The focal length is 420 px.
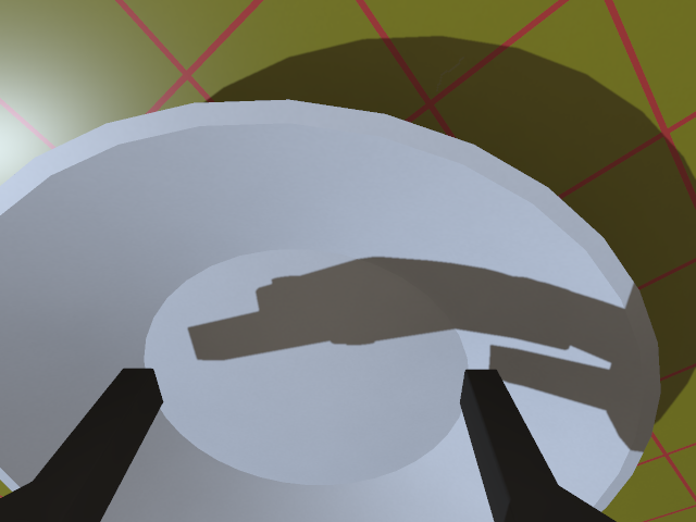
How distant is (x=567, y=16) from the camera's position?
6.9cm

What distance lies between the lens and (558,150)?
0.261ft

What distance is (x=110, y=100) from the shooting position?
78 mm

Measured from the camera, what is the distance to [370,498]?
0.127m

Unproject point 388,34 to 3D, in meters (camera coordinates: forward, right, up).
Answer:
(0.071, 0.007, 0.038)

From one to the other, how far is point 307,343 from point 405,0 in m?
0.072

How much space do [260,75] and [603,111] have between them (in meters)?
0.062

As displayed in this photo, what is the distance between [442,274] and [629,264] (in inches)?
1.68

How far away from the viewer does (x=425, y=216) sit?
0.072 m

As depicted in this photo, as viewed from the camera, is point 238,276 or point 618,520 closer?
point 238,276

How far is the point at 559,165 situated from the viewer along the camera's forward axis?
0.266 ft

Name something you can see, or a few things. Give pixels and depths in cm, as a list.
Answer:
- plate (311, 315): 9.6 cm

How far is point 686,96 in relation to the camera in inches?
2.91

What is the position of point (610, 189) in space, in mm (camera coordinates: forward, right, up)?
(83, 52, 14)

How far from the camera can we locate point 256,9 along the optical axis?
70 mm

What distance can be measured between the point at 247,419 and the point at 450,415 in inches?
2.16

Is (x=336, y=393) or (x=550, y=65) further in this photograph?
(x=336, y=393)

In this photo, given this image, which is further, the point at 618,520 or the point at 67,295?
the point at 618,520
